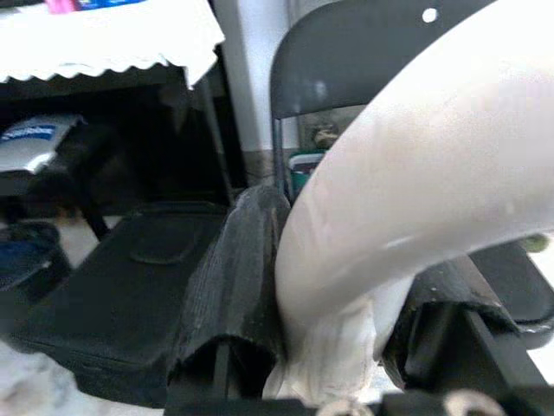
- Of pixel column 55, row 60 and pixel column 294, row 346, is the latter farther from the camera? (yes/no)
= no
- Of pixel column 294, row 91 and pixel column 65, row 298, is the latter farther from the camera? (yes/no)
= yes
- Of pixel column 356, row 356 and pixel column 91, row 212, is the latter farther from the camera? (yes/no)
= yes
